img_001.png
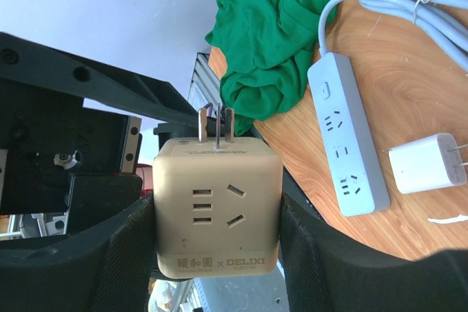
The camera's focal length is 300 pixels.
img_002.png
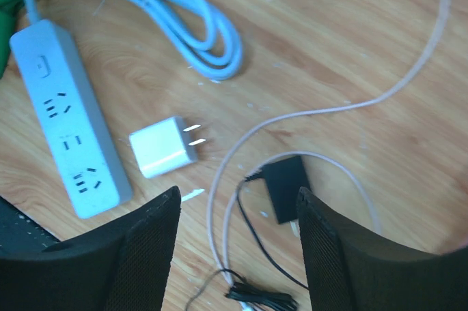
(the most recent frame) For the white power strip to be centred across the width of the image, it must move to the right.
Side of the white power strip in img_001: right.
